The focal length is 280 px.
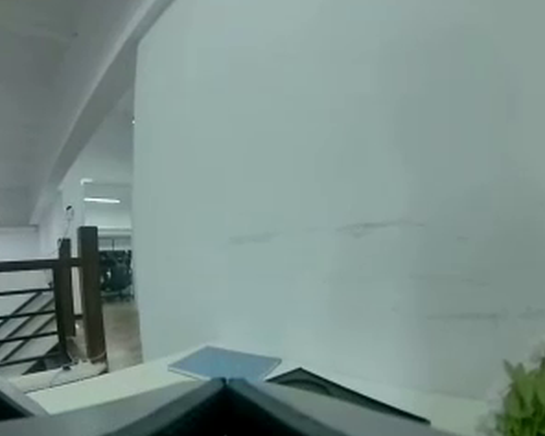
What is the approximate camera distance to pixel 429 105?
0.436m

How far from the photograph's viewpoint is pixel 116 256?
14.837 feet

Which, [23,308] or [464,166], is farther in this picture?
[23,308]

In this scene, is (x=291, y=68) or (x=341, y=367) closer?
(x=341, y=367)

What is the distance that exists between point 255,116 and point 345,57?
25.5cm

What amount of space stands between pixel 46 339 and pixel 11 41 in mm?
3412

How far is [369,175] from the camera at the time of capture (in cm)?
50.3

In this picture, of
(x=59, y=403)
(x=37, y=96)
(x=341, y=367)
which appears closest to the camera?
(x=59, y=403)

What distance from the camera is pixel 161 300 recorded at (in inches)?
37.43

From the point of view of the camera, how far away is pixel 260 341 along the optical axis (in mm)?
644

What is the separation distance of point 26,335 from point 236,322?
2.607m

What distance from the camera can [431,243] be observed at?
0.432 m

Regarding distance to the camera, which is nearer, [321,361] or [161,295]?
[321,361]

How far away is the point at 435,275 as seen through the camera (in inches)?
16.72

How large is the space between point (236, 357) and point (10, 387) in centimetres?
52.0

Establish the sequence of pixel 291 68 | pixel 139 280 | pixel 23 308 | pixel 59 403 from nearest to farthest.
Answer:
pixel 59 403
pixel 291 68
pixel 139 280
pixel 23 308

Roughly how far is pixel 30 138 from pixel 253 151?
585.8cm

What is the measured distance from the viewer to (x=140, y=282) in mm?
1063

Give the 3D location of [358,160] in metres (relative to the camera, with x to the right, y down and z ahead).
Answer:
(0.162, -0.108, 0.518)

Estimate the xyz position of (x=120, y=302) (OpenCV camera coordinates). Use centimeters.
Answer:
(-277.8, 155.1, 446.6)

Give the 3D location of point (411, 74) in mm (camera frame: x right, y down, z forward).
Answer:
(251, -256, 455)

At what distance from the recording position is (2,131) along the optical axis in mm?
3598

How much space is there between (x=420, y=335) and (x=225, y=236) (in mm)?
511
